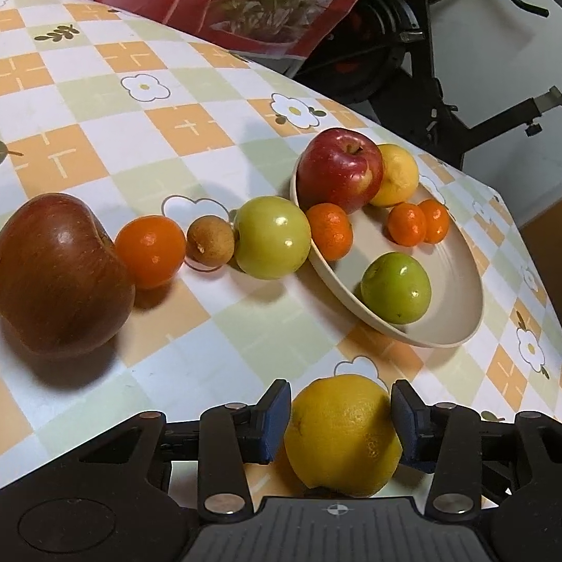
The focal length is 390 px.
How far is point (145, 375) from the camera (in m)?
0.161
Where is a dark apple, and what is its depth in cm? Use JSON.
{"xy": [339, 168], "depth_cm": 24.2}
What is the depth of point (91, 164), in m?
0.190
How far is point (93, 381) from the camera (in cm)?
14.4
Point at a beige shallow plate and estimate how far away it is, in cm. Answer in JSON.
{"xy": [451, 318], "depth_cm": 31.2}
